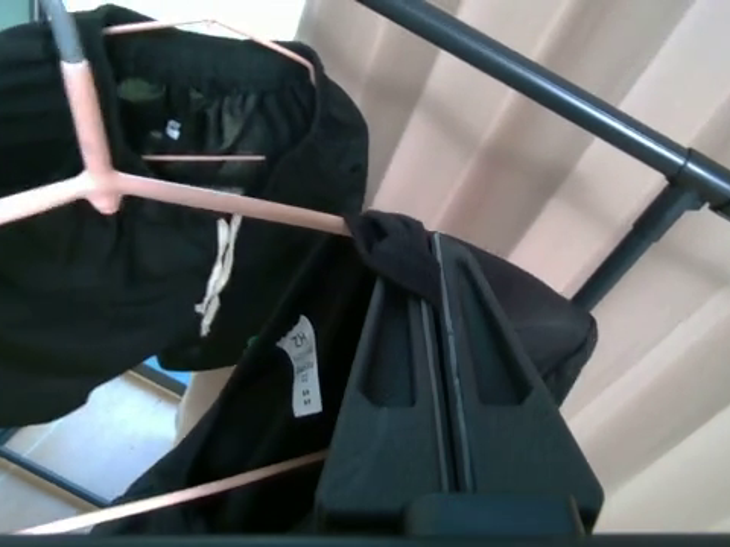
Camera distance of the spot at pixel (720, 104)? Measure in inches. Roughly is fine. 20 inches.
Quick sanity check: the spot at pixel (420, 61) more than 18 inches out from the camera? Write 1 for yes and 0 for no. 1
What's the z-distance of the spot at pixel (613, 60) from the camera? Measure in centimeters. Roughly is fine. 52 centimeters.
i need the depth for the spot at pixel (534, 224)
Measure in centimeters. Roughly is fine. 62 centimeters.
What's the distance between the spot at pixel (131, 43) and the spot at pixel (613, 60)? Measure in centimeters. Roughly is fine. 48 centimeters.
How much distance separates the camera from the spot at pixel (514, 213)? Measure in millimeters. 630 millimeters.
